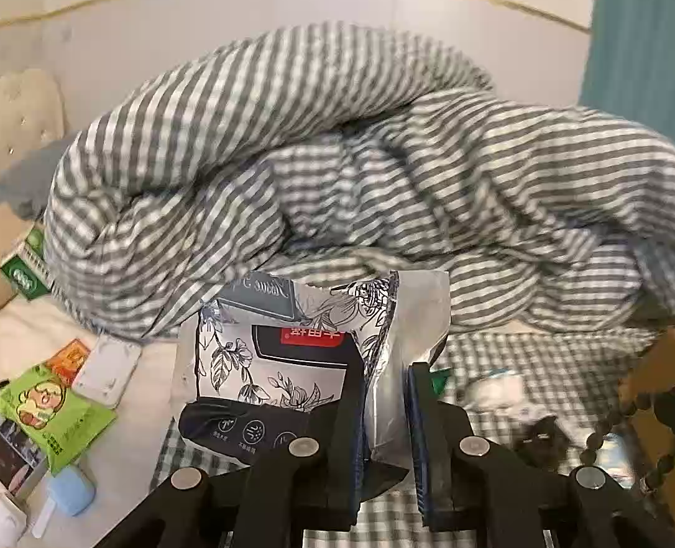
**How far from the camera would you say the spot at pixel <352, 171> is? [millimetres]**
469 millimetres

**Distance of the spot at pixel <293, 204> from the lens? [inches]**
18.2 inches

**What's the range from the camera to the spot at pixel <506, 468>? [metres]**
0.067 metres

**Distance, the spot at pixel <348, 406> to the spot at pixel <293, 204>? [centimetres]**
39.0 centimetres

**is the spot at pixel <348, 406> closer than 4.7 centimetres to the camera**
no

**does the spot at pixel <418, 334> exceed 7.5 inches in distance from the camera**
no

